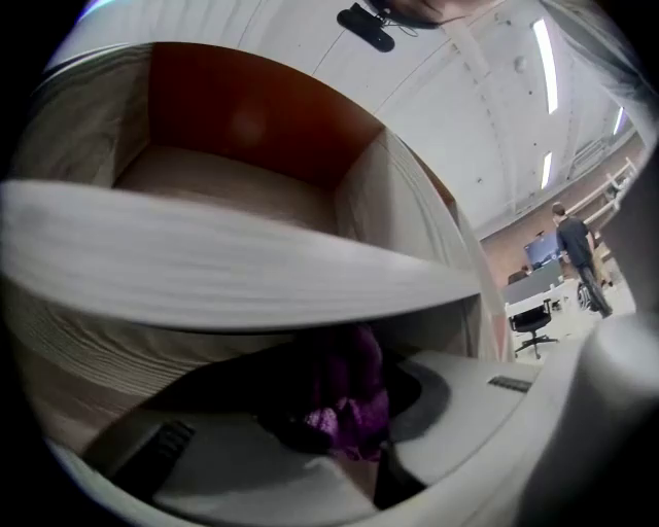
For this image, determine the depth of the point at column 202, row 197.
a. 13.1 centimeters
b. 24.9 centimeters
a

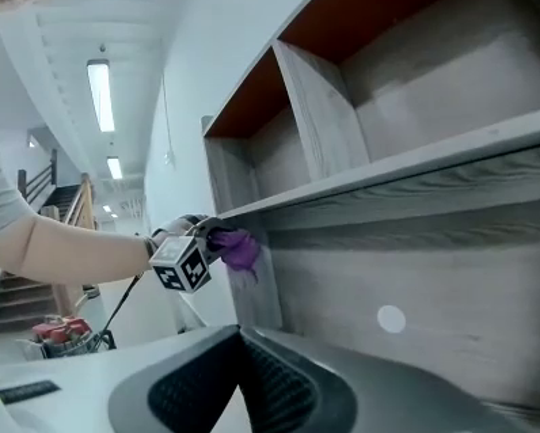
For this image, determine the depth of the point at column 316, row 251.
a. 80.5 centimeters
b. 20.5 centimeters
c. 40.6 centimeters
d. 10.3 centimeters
c

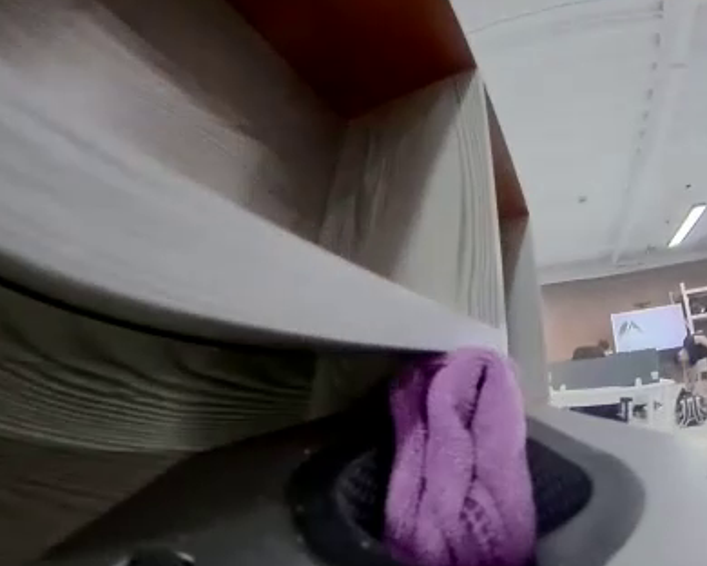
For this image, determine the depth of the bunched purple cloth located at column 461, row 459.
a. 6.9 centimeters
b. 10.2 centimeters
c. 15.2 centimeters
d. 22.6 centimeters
a

